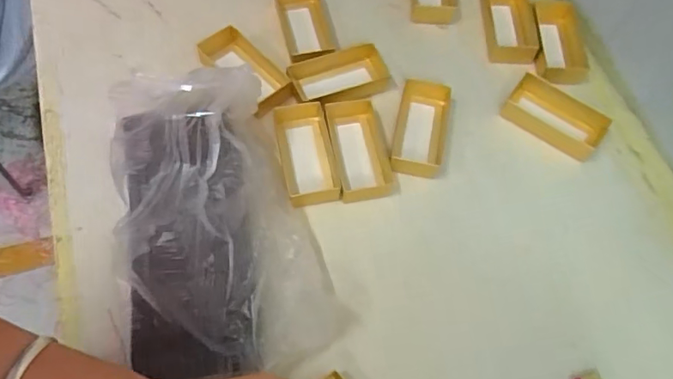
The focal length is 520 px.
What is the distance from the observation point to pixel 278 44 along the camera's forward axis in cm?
71.7

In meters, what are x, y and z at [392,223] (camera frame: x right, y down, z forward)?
(0.062, 0.038, 0.576)

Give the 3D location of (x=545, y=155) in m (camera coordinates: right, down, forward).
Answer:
(0.246, -0.039, 0.615)

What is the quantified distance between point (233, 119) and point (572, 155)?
1.286 feet

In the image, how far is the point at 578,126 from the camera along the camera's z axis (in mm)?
622

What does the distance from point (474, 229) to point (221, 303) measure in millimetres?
286

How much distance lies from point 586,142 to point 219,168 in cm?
42.5

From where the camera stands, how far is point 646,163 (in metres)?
0.636

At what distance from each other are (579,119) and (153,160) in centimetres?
48.5

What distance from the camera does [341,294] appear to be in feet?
1.762

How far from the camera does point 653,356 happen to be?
0.524m

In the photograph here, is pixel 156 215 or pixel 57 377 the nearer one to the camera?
pixel 57 377

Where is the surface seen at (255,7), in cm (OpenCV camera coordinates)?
(-10.7, -24.1, 68.7)

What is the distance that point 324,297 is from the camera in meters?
0.492

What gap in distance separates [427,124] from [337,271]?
0.213 metres

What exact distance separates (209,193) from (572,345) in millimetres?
390

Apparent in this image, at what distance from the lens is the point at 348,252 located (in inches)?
21.93

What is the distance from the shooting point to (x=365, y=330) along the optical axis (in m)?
0.523

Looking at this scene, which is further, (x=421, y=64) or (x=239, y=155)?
(x=421, y=64)

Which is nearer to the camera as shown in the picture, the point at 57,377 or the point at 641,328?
the point at 57,377

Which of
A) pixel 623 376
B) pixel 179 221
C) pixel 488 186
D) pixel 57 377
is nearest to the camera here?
pixel 57 377

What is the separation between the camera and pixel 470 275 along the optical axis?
55.2 centimetres

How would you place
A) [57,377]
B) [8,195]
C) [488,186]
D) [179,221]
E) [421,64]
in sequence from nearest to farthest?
[57,377]
[179,221]
[488,186]
[421,64]
[8,195]
